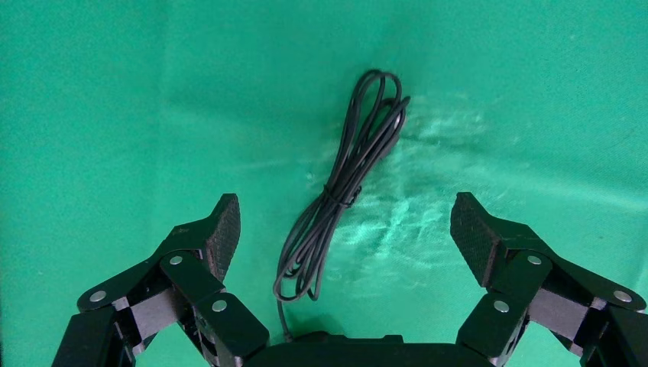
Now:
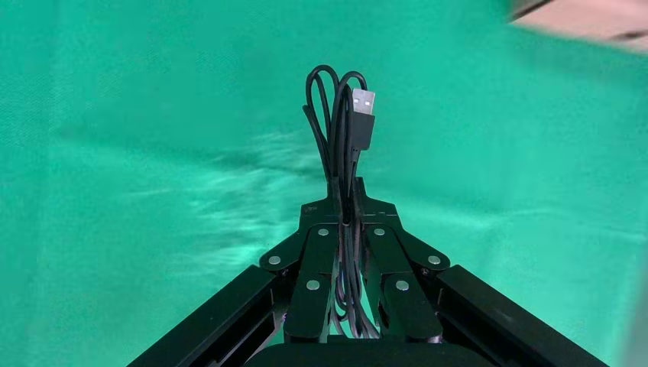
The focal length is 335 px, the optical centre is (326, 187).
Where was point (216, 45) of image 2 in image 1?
out of view
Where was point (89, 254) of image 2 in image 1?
hidden
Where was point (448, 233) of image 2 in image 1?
[595, 215]
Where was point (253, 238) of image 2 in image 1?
[371, 216]
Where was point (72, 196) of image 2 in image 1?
[183, 166]
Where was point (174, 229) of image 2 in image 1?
[286, 204]
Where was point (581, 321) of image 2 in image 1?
out of view
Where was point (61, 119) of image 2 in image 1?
[172, 82]
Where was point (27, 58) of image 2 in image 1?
[140, 15]
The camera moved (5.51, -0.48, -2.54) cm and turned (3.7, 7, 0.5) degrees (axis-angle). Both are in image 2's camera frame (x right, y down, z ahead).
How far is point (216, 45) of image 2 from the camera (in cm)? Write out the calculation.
Match in image 1: out of view, so can't triangulate
Depth ≈ 21.7 cm
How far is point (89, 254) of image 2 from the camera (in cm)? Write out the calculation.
Match in image 1: hidden, so can't triangulate
Depth ≈ 22.2 cm
